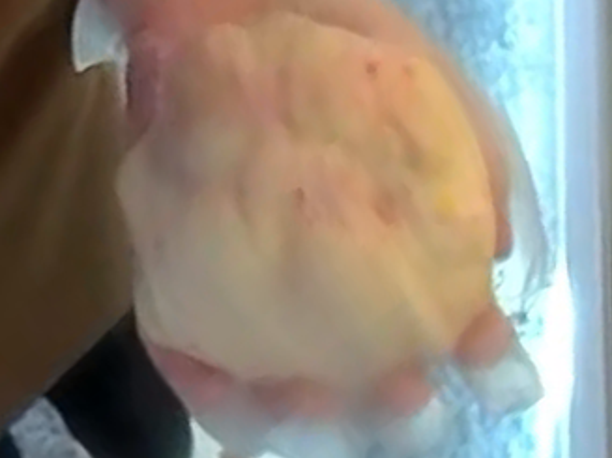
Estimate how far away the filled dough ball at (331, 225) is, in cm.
31.8
